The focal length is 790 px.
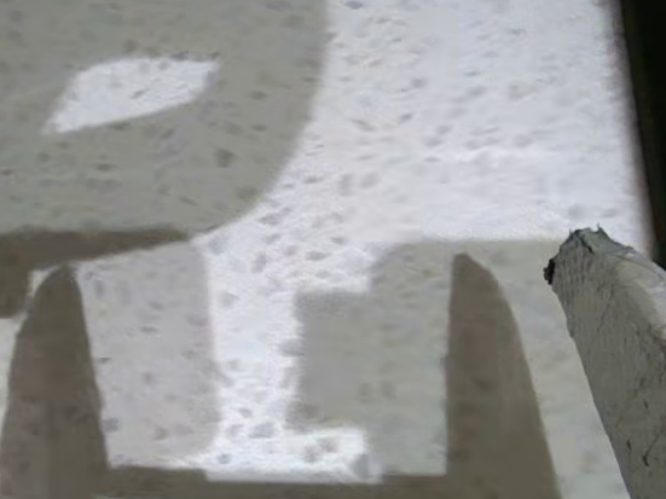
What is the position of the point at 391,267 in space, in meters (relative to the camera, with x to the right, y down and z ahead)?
(0.011, 0.004, 0.161)

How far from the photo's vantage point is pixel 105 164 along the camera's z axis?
6.59 inches

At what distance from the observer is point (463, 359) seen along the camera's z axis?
0.154 meters

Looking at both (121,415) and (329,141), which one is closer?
(121,415)

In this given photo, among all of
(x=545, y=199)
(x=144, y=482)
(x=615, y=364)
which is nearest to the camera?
(x=615, y=364)

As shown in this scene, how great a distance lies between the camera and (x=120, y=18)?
18.5 centimetres

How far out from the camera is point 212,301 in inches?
6.11

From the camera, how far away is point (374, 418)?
0.484 ft

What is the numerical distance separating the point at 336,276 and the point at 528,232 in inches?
1.55

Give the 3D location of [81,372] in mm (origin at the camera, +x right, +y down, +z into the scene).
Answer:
(-49, 24, 147)

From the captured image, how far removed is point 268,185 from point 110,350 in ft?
0.159

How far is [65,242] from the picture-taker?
15.9 centimetres

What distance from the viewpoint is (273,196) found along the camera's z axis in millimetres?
167

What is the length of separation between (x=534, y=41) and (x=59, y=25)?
0.358 ft

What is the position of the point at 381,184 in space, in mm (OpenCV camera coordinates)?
(9, -13, 170)

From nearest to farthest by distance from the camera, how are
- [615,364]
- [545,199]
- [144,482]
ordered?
1. [615,364]
2. [144,482]
3. [545,199]

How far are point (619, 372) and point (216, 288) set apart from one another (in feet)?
0.249

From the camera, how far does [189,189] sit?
0.166m

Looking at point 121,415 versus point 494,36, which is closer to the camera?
point 121,415

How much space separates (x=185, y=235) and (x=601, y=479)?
0.090 metres

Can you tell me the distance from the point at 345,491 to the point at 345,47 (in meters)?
0.099

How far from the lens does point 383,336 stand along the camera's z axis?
0.508 feet
